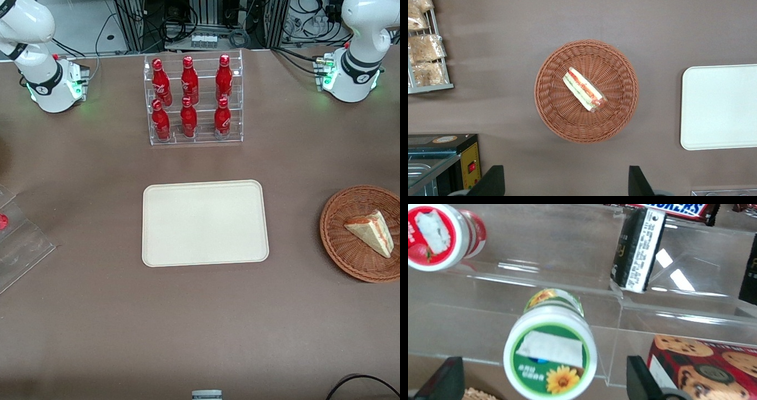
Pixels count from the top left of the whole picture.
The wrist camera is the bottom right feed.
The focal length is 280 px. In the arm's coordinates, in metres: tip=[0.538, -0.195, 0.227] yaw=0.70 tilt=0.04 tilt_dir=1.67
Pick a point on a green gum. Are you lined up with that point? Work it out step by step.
Green gum: at (549, 353)
Going straight down, the gripper lands at: (546, 356)
Offset right in the picture ~ 0.002 m
Offset up in the picture ~ 0.001 m
Picture right, in the arm's axes = (cos(yaw), sin(yaw)) = (cos(0.70), sin(0.70)) = (0.765, 0.644)
Picture up, in the arm's axes = (-sin(yaw), cos(yaw)) = (-0.644, 0.765)
Move = offset right * picture right + offset up * picture up = 0.002 * (0.765, 0.644) + 0.001 * (-0.644, 0.765) = (0.001, 0.002) m
Goal = tip + move = (0.538, -0.195) + (0.001, 0.002) = (0.539, -0.193) m
Length of the move = sqrt(0.001**2 + 0.002**2) = 0.002 m
Lined up (within 0.02 m)? 0.002 < 0.02, so yes
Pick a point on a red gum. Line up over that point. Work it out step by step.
Red gum: at (432, 233)
Going straight down, the gripper lands at: (546, 356)
Offset right in the picture ~ -0.088 m
Offset up in the picture ~ 0.073 m
Picture right, in the arm's axes = (cos(yaw), sin(yaw)) = (cos(0.70), sin(0.70)) = (0.765, 0.644)
Picture up, in the arm's axes = (-sin(yaw), cos(yaw)) = (-0.644, 0.765)
Move = offset right * picture right + offset up * picture up = -0.088 * (0.765, 0.644) + 0.073 * (-0.644, 0.765) = (-0.114, -0.001) m
Goal = tip + move = (0.538, -0.195) + (-0.114, -0.001) = (0.424, -0.196) m
Length of the move = sqrt((-0.114)**2 + (-0.001)**2) = 0.114 m
Lined up before moving (within 0.02 m)? 0.114 >= 0.02, so no
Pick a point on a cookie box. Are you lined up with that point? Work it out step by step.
Cookie box: at (719, 369)
Going straight down, the gripper lands at: (546, 356)
Offset right in the picture ~ 0.117 m
Offset up in the picture ~ -0.025 m
Picture right, in the arm's axes = (cos(yaw), sin(yaw)) = (cos(0.70), sin(0.70)) = (0.765, 0.644)
Picture up, in the arm's axes = (-sin(yaw), cos(yaw)) = (-0.644, 0.765)
Move = offset right * picture right + offset up * picture up = 0.117 * (0.765, 0.644) + (-0.025) * (-0.644, 0.765) = (0.106, 0.056) m
Goal = tip + move = (0.538, -0.195) + (0.106, 0.056) = (0.644, -0.139) m
Length of the move = sqrt(0.106**2 + 0.056**2) = 0.120 m
Lined up (within 0.02 m)? 0.120 >= 0.02, so no
